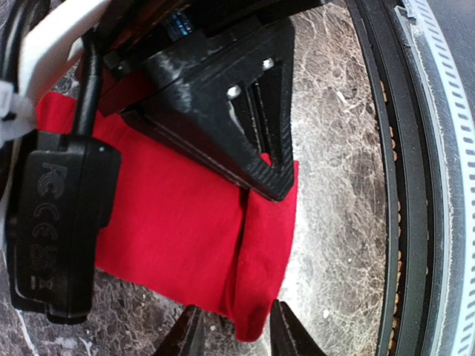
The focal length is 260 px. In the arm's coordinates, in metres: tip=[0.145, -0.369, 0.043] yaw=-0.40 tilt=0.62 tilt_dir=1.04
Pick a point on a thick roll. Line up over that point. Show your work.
Thick roll: at (267, 245)
Where the gripper would land: (233, 300)
Gap right in the image ~ 0.016 m
Gap up in the image ~ 0.025 m
Image right, in the arm's axes = (cos(yaw), sin(yaw)) = (cos(-0.40), sin(-0.40)) = (0.921, -0.389)
Image up, in the arm's axes = (-sin(yaw), cos(yaw)) = (0.389, 0.921)
Move = gap right * image right + gap up * image up = 0.016 * (0.921, -0.389) + 0.025 * (0.389, 0.921) = (0.024, 0.017) m
Target = tip + move = (0.145, -0.369) + (0.024, 0.017) = (0.169, -0.352) m
Length of the move = sqrt(0.024**2 + 0.017**2) = 0.029 m
Lined up already (within 0.02 m)? 0.029 >= 0.02, so no
